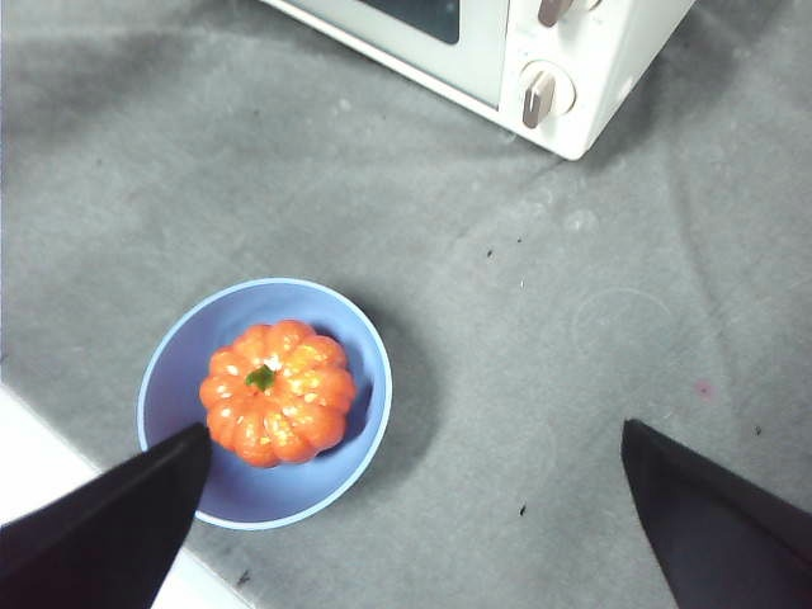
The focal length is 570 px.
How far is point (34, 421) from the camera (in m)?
0.362
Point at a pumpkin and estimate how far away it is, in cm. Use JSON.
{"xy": [277, 390], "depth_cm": 30.2}
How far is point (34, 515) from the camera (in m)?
0.084
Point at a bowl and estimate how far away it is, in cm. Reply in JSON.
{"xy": [246, 497], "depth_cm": 30.7}
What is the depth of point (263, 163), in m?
0.429
